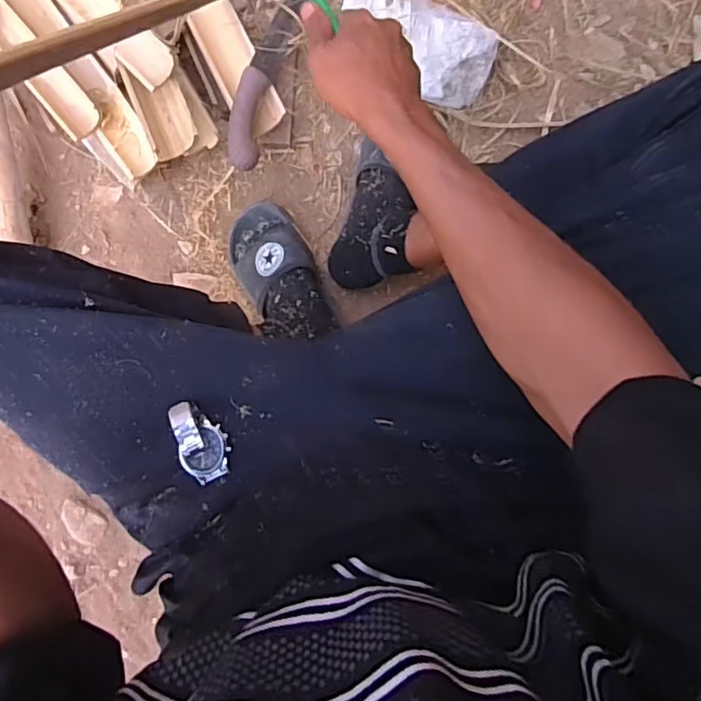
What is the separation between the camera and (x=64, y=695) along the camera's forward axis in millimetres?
314

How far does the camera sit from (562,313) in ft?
1.10

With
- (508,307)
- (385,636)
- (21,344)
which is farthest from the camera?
(21,344)

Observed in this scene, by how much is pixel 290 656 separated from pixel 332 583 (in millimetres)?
48

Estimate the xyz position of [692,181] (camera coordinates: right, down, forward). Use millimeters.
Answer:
(213, -113, 399)

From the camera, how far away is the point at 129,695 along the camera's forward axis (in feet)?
1.15

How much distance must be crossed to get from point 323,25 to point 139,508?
16.23 inches

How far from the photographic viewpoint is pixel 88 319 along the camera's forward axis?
0.46 meters

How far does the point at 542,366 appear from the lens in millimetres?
352

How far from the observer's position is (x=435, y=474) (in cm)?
43.9

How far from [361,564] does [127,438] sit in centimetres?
20.8

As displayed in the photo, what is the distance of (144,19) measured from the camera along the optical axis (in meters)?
0.29

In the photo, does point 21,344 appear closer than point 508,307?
No

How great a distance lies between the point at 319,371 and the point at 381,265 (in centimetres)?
22.8

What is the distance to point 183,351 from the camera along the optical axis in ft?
1.53

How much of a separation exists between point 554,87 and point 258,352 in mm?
554

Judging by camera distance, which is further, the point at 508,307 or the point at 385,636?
the point at 508,307

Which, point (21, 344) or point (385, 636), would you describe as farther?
point (21, 344)

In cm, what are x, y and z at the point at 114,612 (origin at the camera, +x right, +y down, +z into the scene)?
(-33.0, 34.6, 81.6)

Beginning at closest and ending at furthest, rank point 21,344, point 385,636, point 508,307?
1. point 385,636
2. point 508,307
3. point 21,344

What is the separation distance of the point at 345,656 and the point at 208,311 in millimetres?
391

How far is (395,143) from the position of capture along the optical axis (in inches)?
14.77

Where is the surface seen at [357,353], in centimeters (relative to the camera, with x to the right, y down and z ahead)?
(0.1, -0.2, 47.0)
